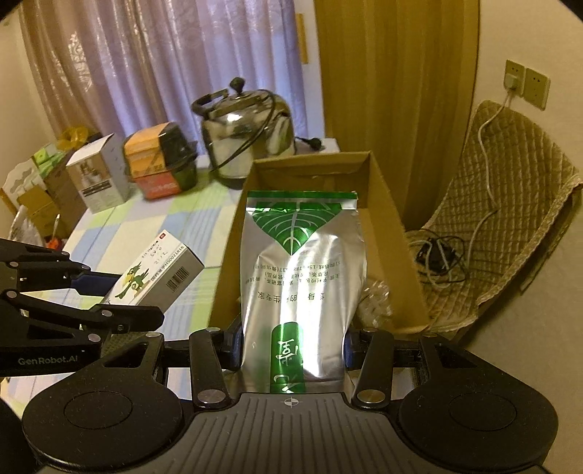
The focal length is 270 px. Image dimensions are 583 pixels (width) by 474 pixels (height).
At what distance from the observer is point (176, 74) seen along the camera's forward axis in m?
1.243

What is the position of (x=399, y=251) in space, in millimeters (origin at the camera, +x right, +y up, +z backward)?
(133, 0, -314)

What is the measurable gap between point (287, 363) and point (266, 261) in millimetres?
52

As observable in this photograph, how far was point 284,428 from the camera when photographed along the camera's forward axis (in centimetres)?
4.9

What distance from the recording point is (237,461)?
3.8 cm

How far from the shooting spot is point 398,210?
3.283 feet

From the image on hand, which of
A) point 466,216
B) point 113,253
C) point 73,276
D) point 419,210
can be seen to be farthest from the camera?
point 419,210

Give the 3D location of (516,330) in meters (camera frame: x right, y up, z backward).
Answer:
(0.667, -0.232, -0.576)

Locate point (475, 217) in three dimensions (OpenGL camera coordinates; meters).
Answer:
(0.545, 0.101, -0.666)

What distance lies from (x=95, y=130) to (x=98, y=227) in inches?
52.81

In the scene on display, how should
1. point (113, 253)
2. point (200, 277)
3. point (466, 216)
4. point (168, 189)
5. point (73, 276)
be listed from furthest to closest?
point (466, 216) > point (168, 189) > point (113, 253) > point (200, 277) > point (73, 276)

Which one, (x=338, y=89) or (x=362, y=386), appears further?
(x=338, y=89)

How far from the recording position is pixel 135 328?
150 millimetres

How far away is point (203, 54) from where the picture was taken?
1196 mm

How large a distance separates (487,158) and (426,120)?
24.0 centimetres

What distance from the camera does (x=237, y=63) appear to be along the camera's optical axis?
124.4 centimetres

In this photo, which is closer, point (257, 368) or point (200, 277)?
point (257, 368)

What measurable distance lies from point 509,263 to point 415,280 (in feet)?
1.565

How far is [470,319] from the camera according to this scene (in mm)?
660

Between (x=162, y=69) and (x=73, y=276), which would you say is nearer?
(x=73, y=276)

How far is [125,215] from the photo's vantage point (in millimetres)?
637

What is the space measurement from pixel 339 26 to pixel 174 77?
119.1cm

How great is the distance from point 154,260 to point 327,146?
0.667m
